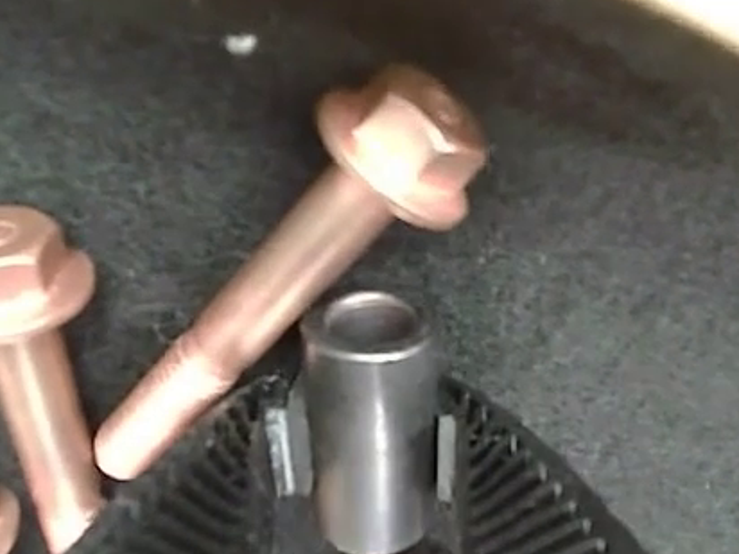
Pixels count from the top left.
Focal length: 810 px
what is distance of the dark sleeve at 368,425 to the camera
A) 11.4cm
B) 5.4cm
A
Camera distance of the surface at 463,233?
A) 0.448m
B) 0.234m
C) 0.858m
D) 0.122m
D
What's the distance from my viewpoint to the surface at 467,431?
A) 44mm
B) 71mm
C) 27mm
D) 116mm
D
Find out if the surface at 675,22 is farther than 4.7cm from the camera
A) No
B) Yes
B
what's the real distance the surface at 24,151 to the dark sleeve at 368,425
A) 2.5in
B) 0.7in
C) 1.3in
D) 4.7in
A
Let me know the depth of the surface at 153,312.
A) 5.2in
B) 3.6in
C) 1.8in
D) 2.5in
A
